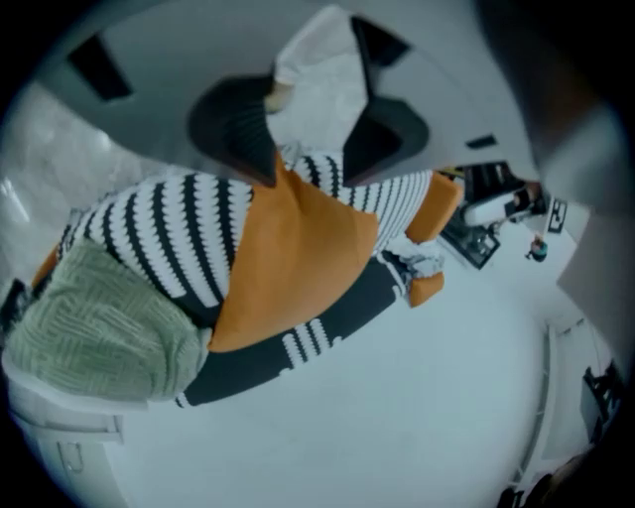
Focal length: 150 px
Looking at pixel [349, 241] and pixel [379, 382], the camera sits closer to pixel [349, 241].
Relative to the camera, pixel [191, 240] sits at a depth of 10.1 in.
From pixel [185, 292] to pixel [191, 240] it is 6.6 in.
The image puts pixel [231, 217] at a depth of 10.8 in.
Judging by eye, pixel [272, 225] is 7.2 in from the camera.
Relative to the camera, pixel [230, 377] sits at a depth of 17.8 in.
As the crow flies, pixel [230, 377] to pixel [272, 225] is 25.3 in.
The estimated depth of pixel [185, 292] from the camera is 12.5 in.
